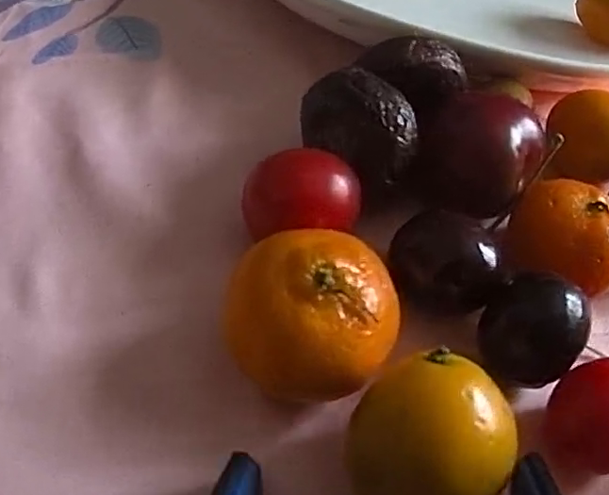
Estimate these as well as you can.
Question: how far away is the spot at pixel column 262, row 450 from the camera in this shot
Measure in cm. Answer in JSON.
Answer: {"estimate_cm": 12.8}

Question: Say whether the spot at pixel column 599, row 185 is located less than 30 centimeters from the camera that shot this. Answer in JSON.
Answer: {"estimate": true}

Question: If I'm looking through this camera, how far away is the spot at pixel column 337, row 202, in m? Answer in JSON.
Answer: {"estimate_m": 0.148}

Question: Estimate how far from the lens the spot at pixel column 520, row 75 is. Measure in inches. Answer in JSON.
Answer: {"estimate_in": 7.4}

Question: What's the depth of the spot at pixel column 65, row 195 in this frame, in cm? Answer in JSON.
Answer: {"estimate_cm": 17.3}

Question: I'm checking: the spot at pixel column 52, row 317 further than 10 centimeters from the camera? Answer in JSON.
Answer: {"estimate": true}

